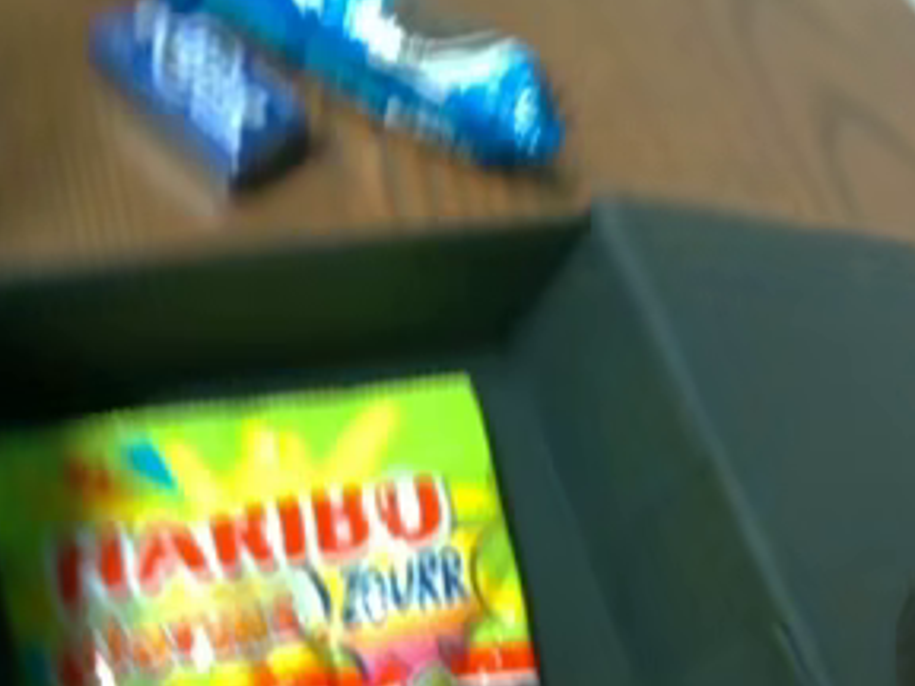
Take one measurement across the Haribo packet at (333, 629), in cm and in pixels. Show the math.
True size: about 13.3 cm
Edges: (20, 675), (523, 602)
Size in pixels = sqrt((523 - 20)^2 + (675 - 602)^2) = 508 px
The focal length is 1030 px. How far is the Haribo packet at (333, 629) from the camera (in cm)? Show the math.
Depth = focal length * true size / size in pixels = 1030 * 13.3 / 508 = 27.0 cm
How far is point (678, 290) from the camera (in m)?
0.285
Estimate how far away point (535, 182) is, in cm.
40.3
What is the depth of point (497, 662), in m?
0.279
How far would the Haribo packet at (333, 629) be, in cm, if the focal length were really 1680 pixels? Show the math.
Depth = focal length * true size / size in pixels = 1680 * 13.3 / 508 = 44.0 cm
